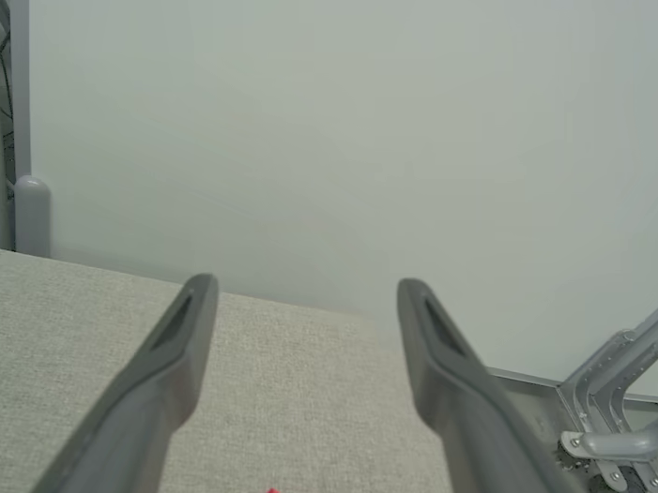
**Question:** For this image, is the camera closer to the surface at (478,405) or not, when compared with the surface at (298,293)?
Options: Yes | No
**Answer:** Yes

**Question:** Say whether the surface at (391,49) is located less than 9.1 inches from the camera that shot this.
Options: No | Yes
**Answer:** No

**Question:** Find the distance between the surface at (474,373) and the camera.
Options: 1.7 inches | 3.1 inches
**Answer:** 3.1 inches

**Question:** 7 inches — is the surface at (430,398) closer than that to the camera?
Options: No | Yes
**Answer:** Yes

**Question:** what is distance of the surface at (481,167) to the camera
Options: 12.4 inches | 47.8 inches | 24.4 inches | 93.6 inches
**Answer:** 24.4 inches

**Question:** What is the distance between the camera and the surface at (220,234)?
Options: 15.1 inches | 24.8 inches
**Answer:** 24.8 inches

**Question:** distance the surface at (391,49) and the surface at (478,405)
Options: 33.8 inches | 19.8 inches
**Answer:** 19.8 inches

